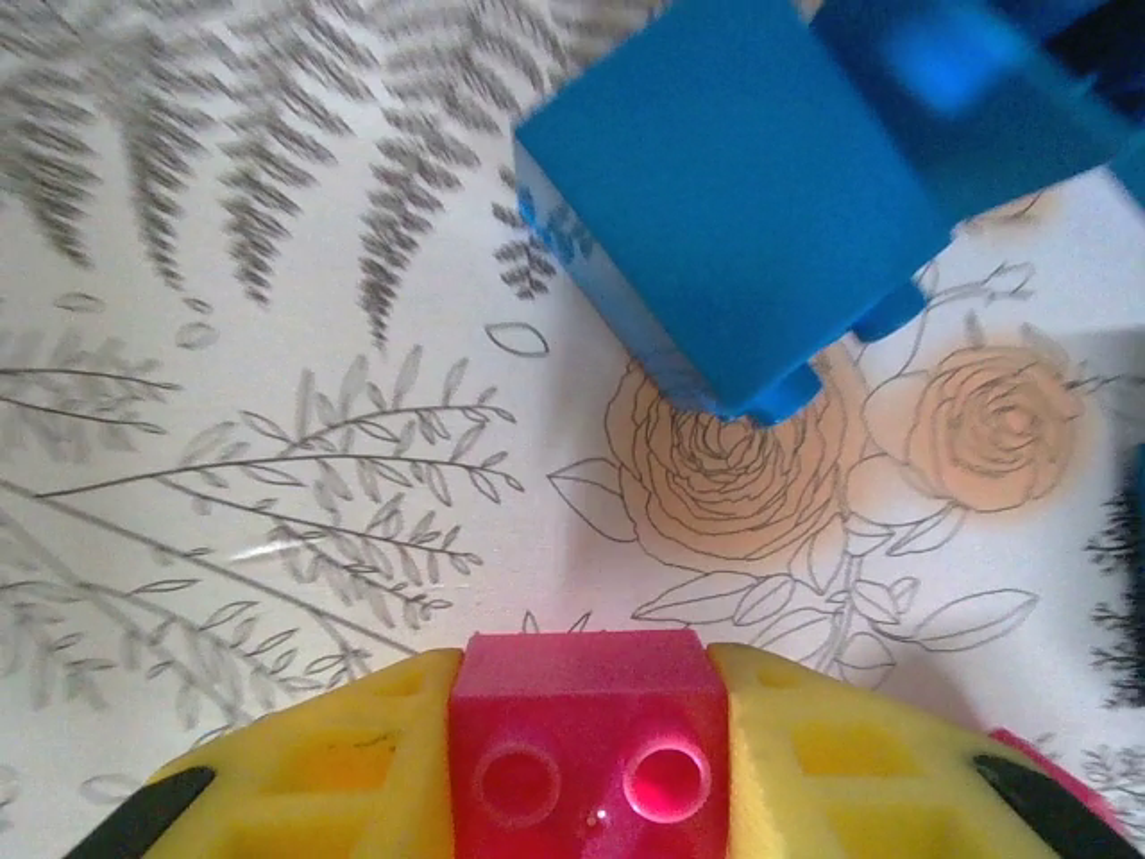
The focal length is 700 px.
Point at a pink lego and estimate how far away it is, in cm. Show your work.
Location: (591, 716)
Edges: (449, 744), (727, 744)
Apparent size = 727 - 449 = 278 px
Real size ~ 3.0 cm
Depth = focal length * real size / apparent size = 700 * 3.0 / 278 = 7.6 cm
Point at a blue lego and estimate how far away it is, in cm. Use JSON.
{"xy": [752, 197], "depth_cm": 7.2}
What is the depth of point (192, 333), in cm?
10.0
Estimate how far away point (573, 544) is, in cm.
10.5
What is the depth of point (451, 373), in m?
0.103
